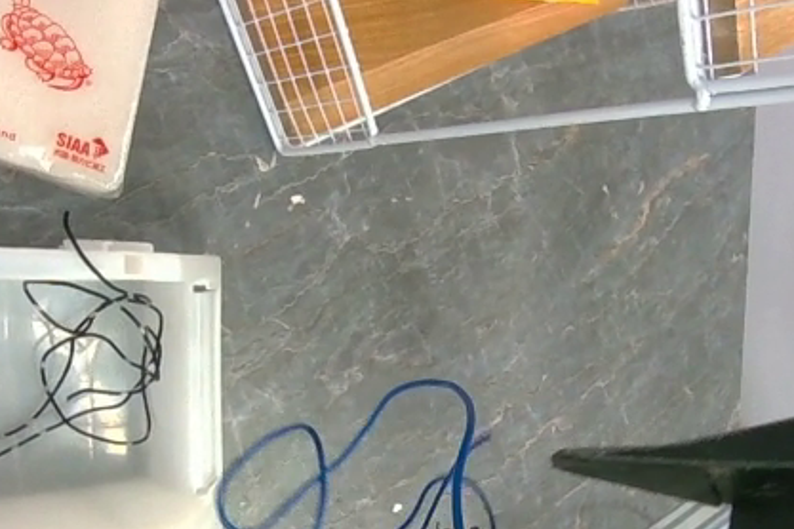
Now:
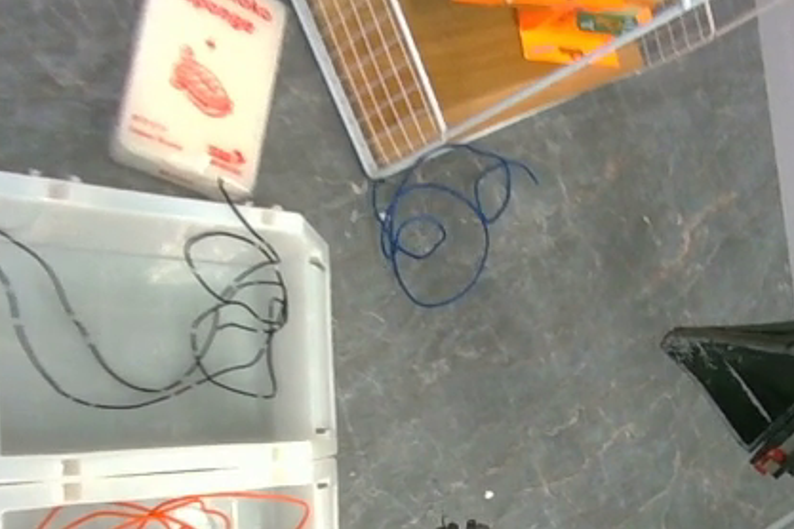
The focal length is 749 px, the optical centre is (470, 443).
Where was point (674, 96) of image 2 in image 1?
[658, 37]
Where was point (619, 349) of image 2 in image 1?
[556, 338]
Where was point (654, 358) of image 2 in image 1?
[592, 345]
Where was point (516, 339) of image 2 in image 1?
[444, 337]
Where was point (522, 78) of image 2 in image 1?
[480, 22]
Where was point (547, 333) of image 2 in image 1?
[479, 327]
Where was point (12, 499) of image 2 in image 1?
out of view
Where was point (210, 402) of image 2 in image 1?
[66, 445]
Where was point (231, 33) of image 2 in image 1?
out of view
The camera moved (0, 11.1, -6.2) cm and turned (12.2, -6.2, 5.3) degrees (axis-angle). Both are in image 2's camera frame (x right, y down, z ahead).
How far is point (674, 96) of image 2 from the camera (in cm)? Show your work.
Same point in image 1: (658, 37)
Lens distortion: small
With the camera's turn undone = (658, 37) rotated by (-12.2, 6.2, -5.3) degrees = (697, 198)
Parallax in y = 198 - 96 = 102 px
Pixels from centre = 198 - 443 = -245 px
Depth = (focal length * move down - pixels from centre * move ahead) / parallax = (749 * 11.1 - (-245) * (-6.2)) / 102 = (8313.9 - 1519) / 102 = 6794.9 / 102 = 66.6 cm
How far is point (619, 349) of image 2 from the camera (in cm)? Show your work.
Same point in image 1: (556, 338)
Lens distortion: small
With the camera's turn undone = (556, 338) rotated by (-12.2, 6.2, -5.3) degrees = (636, 486)
Parallax in y = 486 - 349 = 137 px
Pixels from centre = 486 - 443 = 43 px
Depth = (focal length * move down - pixels from centre * move ahead) / parallax = (749 * 11.1 - 43 * (-6.2)) / 137 = (8313.9 - (-266.6)) / 137 = 8580.5 / 137 = 62.6 cm
